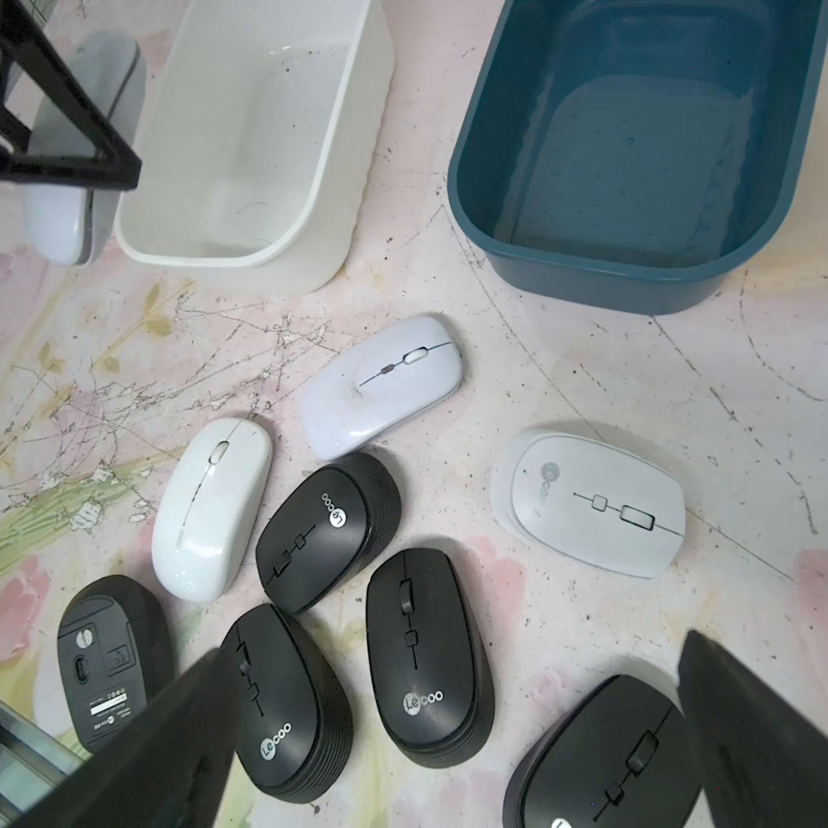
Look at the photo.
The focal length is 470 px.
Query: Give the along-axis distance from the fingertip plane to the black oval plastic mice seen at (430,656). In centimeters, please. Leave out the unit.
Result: 9.2
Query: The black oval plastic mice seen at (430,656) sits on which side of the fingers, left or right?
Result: left
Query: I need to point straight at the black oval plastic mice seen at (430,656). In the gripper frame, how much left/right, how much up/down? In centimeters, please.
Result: left by 1.4 and down by 11.9
